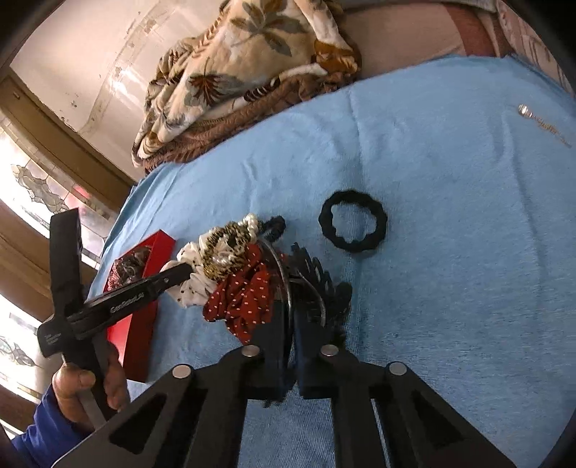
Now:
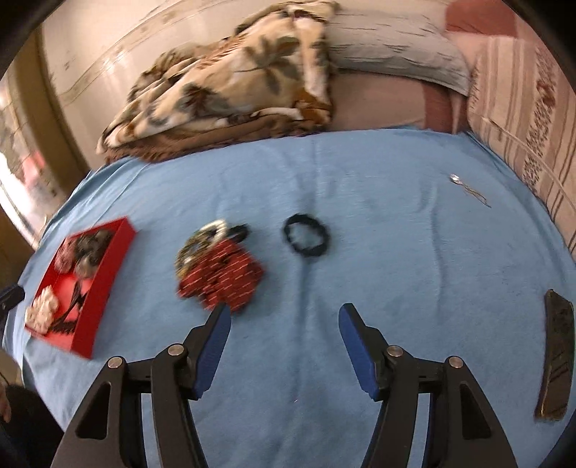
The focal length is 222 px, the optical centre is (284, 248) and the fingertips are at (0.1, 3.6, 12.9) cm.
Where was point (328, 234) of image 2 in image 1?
[384, 211]
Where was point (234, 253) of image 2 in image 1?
[263, 262]
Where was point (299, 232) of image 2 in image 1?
[344, 217]
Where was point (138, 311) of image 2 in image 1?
[180, 334]
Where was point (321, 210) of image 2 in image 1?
[371, 178]
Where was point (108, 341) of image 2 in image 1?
[157, 364]
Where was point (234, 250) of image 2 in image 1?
[264, 257]
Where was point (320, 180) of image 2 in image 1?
[363, 138]
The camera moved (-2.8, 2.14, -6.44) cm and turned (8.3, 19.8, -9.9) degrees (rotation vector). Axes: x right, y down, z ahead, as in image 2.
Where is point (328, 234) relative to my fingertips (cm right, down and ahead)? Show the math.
In image 1: (384, 211)
Lens distortion: too large to triangulate
Depth ≈ 24.4 cm
Right of the camera = (x - centre x) * depth / focal length = (328 - 284) * 24.4 / 222 = 4.8 cm
Down from the camera = (y - centre y) * depth / focal length = (234 - 248) * 24.4 / 222 = -1.5 cm
From the fingertips = (right, down, depth) - fingertips = (4.8, -1.5, 24.4) - (0.1, 3.6, 12.9) = (4.7, -5.1, 11.5) cm
Between the fingers? no
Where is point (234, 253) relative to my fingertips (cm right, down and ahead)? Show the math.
In image 1: (263, 262)
Lens distortion: small
Corrected for the turn = (263, 262) rotated by (-8.3, -19.8, 9.9) degrees = (173, 287)
Disparity in x = 173 - 234 = -61 px
Pixels from centre = 173 - 284 = -111 px
Depth = (focal length * move right - pixels from centre * move ahead) / disparity = (222 * (-2.8) - (-111) * (-6.44)) / (-61) = (-621.6 - 714.84) / (-61) = -1336.44 / (-61) = 21.9 cm
Right of the camera = (x - centre x) * depth / focal length = (234 - 284) * 21.9 / 222 = -4.9 cm
Down from the camera = (y - centre y) * depth / focal length = (253 - 248) * 21.9 / 222 = 0.5 cm
From the fingertips = (right, down, depth) - fingertips = (-4.9, 0.5, 21.9) - (0.1, 3.6, 12.9) = (-5.0, -3.1, 9.0) cm
Between the fingers? no
